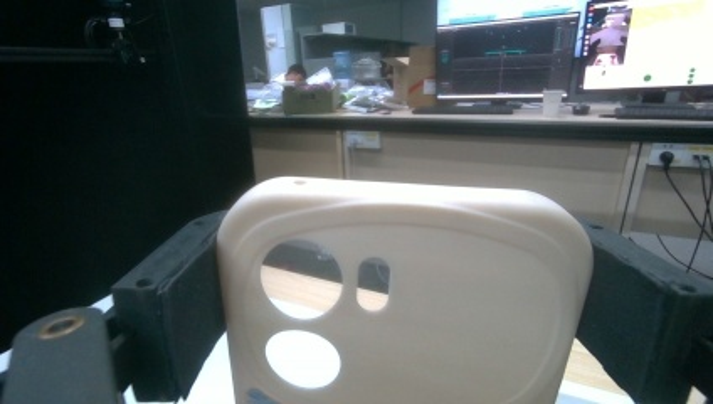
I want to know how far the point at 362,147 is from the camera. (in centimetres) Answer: 176.9 cm
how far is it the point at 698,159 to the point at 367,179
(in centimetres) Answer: 124.2 cm
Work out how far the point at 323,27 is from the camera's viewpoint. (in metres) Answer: 2.730 m
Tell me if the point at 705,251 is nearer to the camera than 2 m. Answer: yes
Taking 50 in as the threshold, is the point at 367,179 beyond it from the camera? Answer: yes
